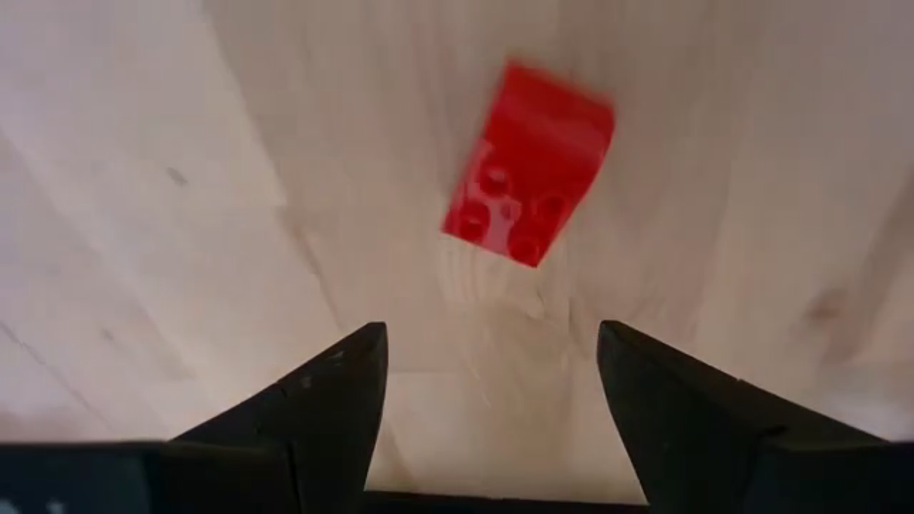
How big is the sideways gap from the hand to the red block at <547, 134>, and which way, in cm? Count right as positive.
1.2
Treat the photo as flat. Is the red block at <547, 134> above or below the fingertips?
Above.
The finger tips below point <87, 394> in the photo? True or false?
False.
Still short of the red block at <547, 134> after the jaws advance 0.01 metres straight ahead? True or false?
True.
